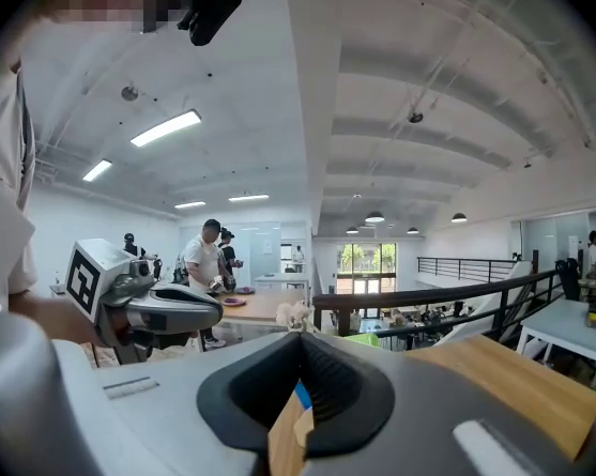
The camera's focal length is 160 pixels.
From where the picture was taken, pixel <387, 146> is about 3.31 m away.
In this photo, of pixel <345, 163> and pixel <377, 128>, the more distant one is pixel <345, 163>.
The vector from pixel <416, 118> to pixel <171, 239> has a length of 7.78 m.
